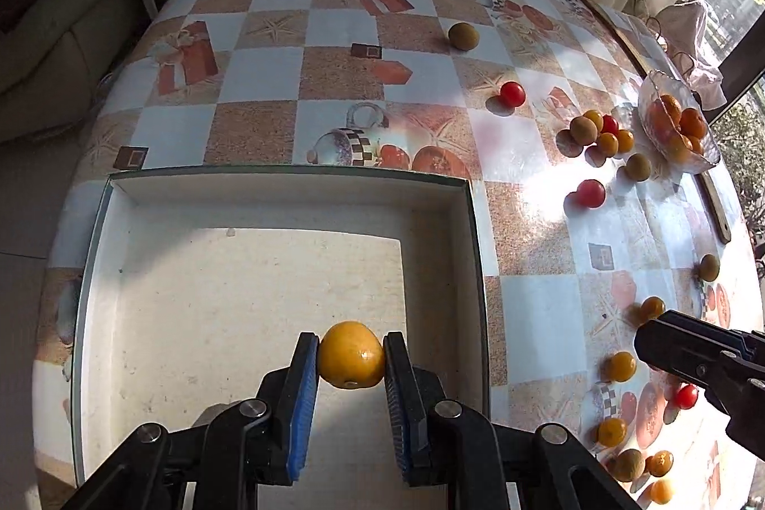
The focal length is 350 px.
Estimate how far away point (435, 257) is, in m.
0.199
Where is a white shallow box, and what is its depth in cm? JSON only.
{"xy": [112, 229], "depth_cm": 17.3}
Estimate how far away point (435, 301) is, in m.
0.191
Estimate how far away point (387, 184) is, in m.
0.188
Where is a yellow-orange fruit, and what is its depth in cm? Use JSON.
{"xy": [351, 354], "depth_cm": 10.8}
